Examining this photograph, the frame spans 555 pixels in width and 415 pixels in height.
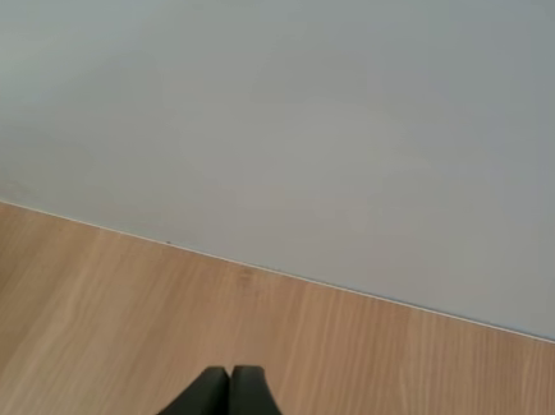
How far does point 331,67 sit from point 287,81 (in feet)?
0.083

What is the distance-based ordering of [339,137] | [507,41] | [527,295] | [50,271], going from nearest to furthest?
[507,41]
[339,137]
[527,295]
[50,271]

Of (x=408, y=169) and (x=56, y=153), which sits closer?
(x=408, y=169)

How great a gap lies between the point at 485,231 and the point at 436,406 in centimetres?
12.6

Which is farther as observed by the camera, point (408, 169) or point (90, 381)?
point (90, 381)

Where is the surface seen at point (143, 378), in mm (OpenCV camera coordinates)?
(-93, 120, 338)

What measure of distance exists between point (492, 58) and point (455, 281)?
171 millimetres

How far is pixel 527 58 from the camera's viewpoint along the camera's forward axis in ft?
0.691

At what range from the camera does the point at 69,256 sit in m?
0.407

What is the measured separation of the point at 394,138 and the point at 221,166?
0.115 meters

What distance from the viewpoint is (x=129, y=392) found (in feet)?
1.088

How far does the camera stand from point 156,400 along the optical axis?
0.328m

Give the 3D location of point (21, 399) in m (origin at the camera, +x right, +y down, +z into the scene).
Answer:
(-0.175, 0.131, 0.329)

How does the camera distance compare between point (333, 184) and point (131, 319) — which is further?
point (131, 319)

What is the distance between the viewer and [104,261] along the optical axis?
1.326 ft

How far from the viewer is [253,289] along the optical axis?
0.386m

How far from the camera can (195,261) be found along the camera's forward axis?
1.325 feet

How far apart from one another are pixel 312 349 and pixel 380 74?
203mm

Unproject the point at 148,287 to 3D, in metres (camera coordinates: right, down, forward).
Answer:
(-0.101, 0.064, 0.387)

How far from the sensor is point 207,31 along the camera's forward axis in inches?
9.81

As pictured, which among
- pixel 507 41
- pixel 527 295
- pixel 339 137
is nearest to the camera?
pixel 507 41

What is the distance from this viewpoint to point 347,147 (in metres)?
0.276

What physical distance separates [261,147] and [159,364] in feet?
0.562
